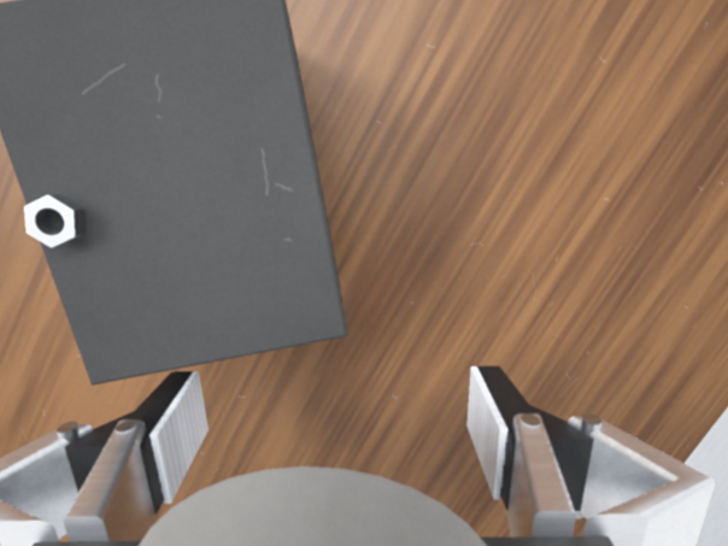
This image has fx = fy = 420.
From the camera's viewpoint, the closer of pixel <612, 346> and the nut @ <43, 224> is the nut @ <43, 224>.
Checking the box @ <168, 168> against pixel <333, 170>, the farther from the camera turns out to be pixel <333, 170>.
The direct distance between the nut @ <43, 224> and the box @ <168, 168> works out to 3.0 centimetres.
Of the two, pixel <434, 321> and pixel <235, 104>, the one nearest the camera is pixel <235, 104>.
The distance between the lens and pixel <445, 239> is 17.6 centimetres.
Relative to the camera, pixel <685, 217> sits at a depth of 18.4 centimetres.
